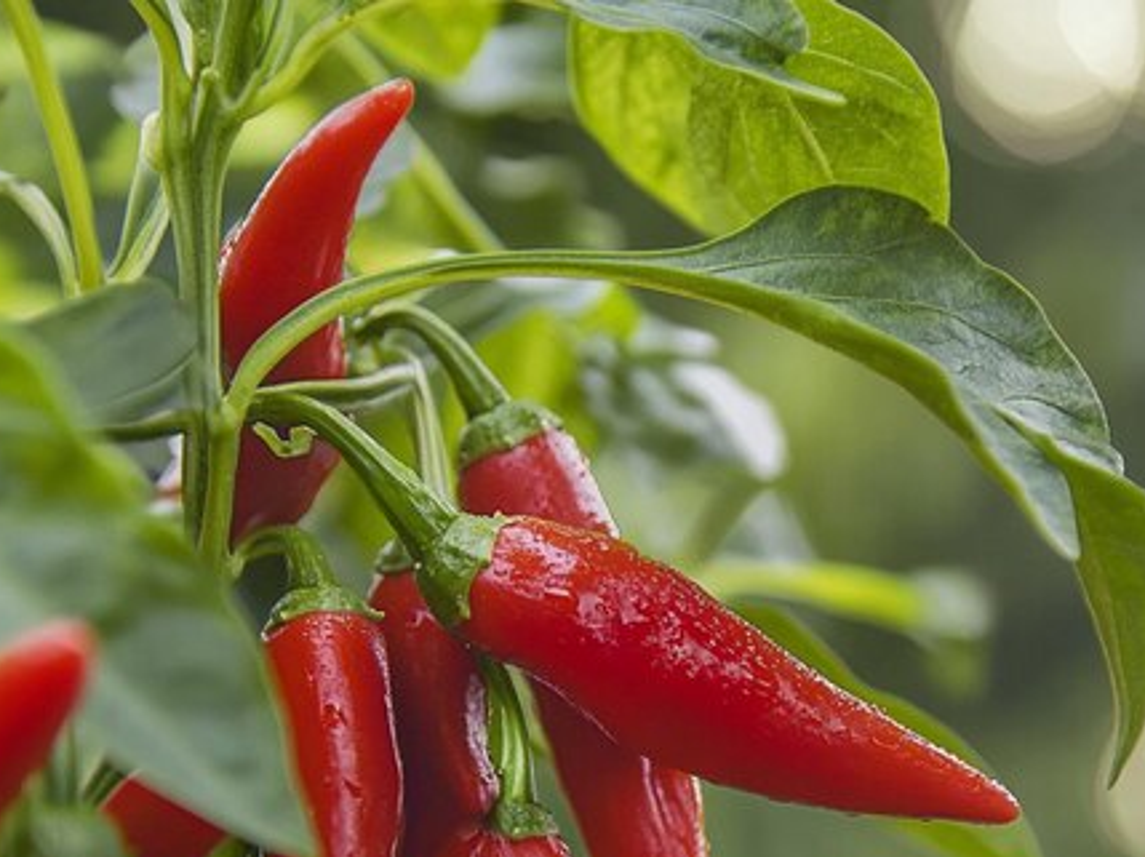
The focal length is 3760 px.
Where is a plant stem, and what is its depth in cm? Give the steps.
Pixel: (201, 303)
Edges: (196, 84), (212, 559)
Size in the image = √((212 − 196)² + (559 − 84)²) = 475 px
True size ≈ 4.8 cm
Depth = focal length × true size ÷ size in the image = 3760 × 4.8 ÷ 475 = 38.0 cm
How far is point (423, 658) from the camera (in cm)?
39.8
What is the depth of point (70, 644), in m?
0.293
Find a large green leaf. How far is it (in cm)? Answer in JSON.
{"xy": [922, 348], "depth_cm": 37.6}
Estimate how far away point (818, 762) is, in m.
0.394
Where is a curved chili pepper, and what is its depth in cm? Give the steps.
Pixel: (657, 658)
Edges: (273, 401), (1015, 818)
Size in the image = √((1015 − 273)² + (818 − 401)²) = 851 px
True size ≈ 8.7 cm
Depth = focal length × true size ÷ size in the image = 3760 × 8.7 ÷ 851 = 38.4 cm
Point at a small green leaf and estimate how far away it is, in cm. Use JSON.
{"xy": [962, 842], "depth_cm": 46.4}
